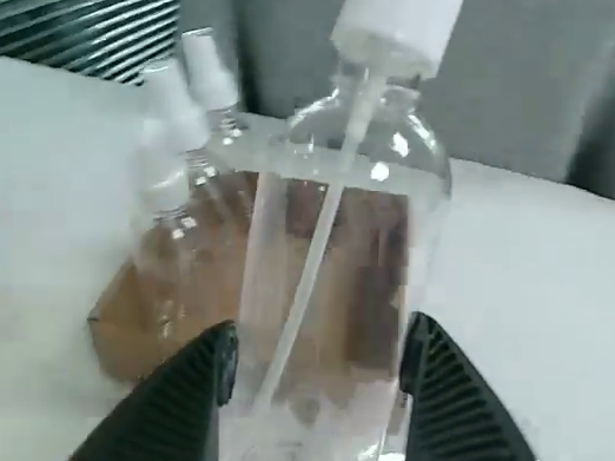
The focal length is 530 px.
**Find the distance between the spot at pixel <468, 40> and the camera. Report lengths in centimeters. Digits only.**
46.5

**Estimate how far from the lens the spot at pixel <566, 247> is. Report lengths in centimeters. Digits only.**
45.8

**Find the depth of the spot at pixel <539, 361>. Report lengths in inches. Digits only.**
14.2

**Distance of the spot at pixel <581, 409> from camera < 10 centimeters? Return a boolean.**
false

